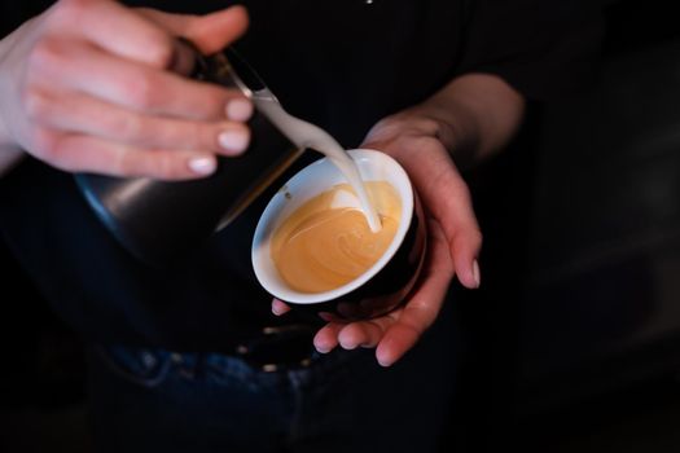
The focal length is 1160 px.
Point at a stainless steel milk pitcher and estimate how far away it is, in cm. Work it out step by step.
Location: (194, 199)
Endpoints: (122, 243), (264, 117)
Span in the image = sqrt((264 - 122)^2 + (243 - 117)^2) = 190 px
Real span ≈ 8.5 cm
Depth = focal length * real span / span in the image = 1160 * 8.5 / 190 = 51.9 cm
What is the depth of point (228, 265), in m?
0.705
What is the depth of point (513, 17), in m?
0.735
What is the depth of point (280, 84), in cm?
68.8
